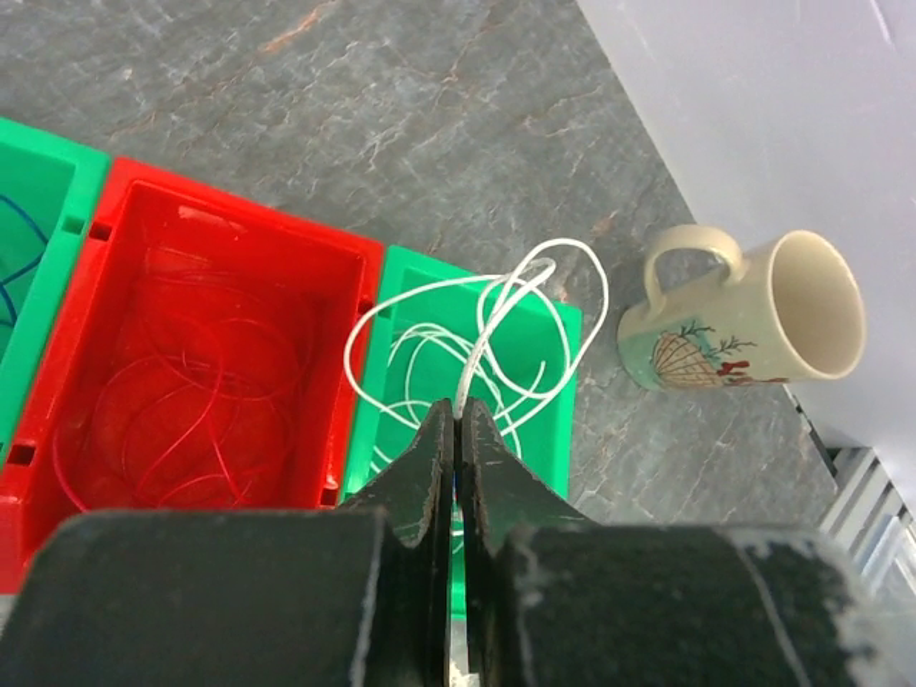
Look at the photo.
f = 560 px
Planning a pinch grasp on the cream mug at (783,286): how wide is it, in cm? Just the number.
8.7
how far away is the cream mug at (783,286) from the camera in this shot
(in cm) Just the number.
36.5
